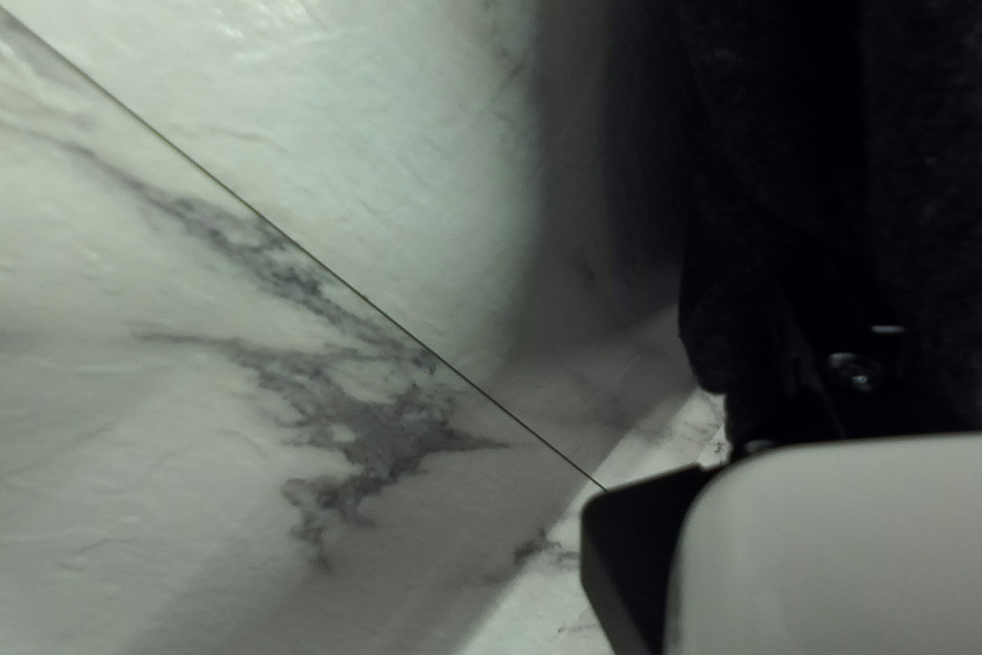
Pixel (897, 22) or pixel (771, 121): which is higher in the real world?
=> Pixel (897, 22)
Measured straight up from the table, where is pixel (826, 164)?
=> 6.0 centimeters
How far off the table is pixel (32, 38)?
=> 0.0 centimeters
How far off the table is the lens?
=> 11.8 centimeters
